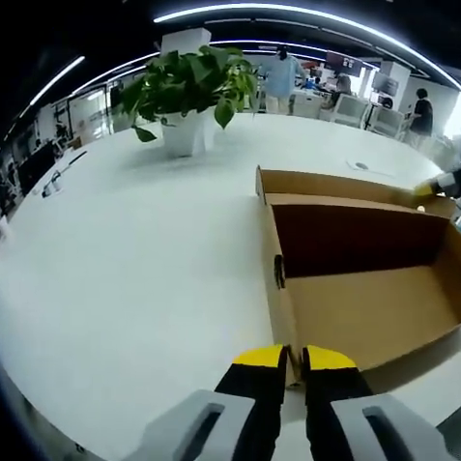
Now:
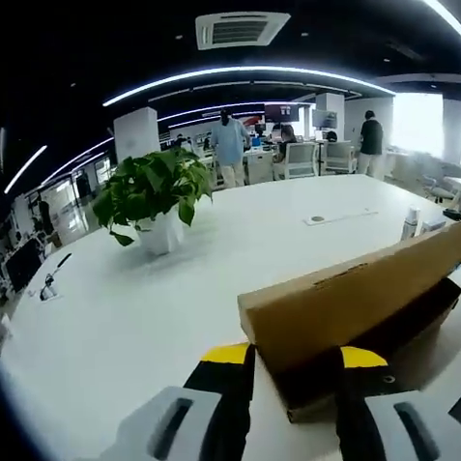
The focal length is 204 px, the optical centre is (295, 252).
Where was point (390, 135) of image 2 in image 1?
[445, 126]
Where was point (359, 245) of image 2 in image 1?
hidden
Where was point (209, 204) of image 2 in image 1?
[248, 118]
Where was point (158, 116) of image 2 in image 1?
[212, 39]
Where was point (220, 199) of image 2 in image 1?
[261, 120]
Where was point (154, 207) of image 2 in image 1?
[188, 103]
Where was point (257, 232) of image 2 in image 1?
[294, 157]
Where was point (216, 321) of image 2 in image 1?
[224, 233]
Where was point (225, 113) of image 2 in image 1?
[284, 49]
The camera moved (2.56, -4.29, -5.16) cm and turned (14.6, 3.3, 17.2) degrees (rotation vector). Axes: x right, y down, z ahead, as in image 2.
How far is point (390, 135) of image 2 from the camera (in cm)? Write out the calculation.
In image 1: (445, 126)
Lens distortion: too large to triangulate
Depth ≈ 421.5 cm
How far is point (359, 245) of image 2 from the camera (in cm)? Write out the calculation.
In image 1: hidden, so can't triangulate
Depth ≈ 50.8 cm
